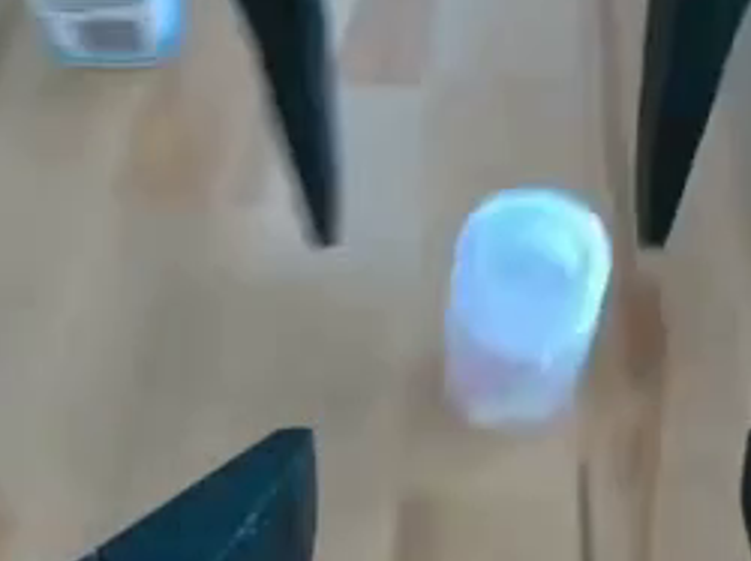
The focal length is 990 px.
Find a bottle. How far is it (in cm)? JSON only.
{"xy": [527, 307], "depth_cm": 18.7}
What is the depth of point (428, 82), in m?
0.299
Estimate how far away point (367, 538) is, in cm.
22.7
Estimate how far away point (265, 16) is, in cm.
17.0
